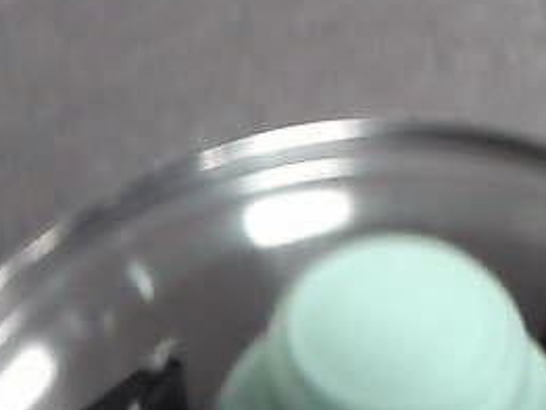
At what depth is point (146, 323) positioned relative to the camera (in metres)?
0.184

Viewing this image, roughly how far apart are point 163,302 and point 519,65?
288 mm

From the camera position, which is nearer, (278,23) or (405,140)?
(405,140)

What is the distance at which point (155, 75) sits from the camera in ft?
1.456

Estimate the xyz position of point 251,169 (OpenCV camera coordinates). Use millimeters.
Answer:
(-4, -7, 196)

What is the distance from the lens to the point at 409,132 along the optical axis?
199mm

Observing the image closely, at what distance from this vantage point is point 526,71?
42.3cm

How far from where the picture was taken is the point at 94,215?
18.5 cm

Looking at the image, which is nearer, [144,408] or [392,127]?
[144,408]

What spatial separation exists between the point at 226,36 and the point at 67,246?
0.294 metres

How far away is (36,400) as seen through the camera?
0.172 meters

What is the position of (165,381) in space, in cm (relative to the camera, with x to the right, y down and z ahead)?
(-1.2, 2.1, 11.6)

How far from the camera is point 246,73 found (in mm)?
440

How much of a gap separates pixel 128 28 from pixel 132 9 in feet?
0.053

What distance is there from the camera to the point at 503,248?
19.1 cm

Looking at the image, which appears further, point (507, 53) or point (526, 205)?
point (507, 53)

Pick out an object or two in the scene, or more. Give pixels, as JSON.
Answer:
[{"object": "clear glass steel-rimmed lid", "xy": [409, 257]}]
